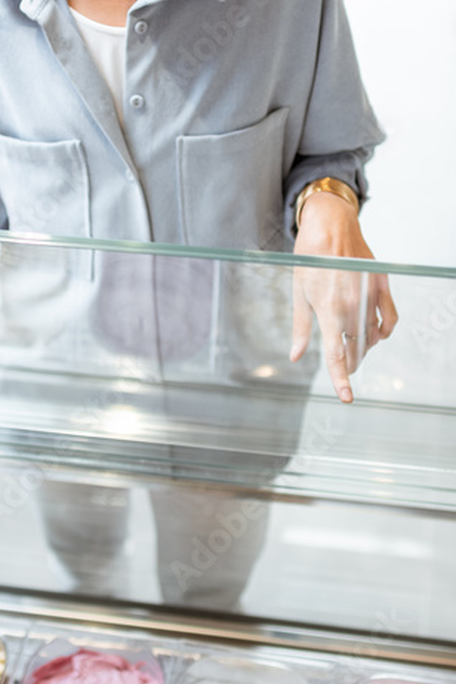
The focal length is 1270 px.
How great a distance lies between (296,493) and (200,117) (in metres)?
0.46

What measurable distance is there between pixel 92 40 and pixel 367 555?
5.00 ft

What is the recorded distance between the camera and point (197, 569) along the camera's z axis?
194 centimetres

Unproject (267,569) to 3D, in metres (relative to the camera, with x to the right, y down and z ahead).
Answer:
(0.08, 0.46, 2.62)

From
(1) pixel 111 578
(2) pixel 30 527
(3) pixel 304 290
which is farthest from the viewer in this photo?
(2) pixel 30 527

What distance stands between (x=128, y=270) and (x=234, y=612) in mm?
564

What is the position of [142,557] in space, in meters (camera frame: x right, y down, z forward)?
(-0.16, 0.41, 2.45)

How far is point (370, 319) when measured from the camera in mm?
1331

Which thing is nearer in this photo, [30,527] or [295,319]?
[295,319]

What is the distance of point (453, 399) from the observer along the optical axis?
1447mm

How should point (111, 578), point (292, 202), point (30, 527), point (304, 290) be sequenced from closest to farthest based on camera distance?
point (304, 290) < point (292, 202) < point (111, 578) < point (30, 527)

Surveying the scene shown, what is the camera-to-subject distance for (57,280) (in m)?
1.37

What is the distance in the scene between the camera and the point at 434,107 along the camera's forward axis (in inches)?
175

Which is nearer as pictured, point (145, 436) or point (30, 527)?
point (145, 436)

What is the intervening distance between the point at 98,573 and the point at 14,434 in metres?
0.66

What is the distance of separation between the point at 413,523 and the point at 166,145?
4.87ft

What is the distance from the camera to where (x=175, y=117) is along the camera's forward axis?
4.99ft

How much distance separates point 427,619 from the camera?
99.8 inches

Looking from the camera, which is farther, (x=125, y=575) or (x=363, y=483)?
(x=125, y=575)

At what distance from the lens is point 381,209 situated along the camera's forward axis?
3.94m

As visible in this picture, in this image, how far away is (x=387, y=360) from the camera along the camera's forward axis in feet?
4.64

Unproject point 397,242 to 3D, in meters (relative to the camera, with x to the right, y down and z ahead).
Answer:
(0.50, -0.30, 3.81)

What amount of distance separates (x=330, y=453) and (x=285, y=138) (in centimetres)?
42
